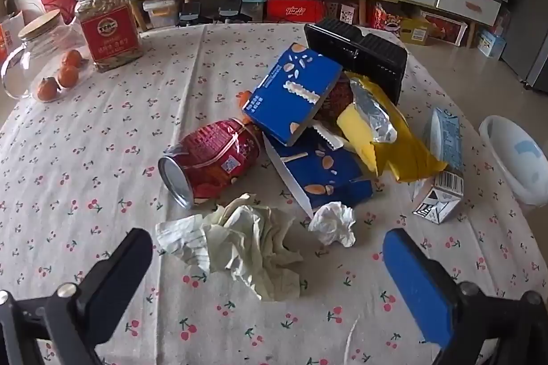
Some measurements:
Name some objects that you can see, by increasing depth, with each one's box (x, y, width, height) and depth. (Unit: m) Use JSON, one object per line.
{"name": "crumpled paper", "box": [155, 194, 148, 107], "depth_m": 0.181}
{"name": "yellow snack bag", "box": [337, 73, 110, 109], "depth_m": 0.192}
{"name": "crumpled paper", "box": [308, 201, 48, 46], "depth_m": 0.213}
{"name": "red can", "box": [158, 119, 102, 89], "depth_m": 0.221}
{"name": "blue cardboard box", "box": [264, 128, 108, 89], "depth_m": 0.242}
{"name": "blue cardboard box", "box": [243, 42, 99, 104], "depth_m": 0.254}

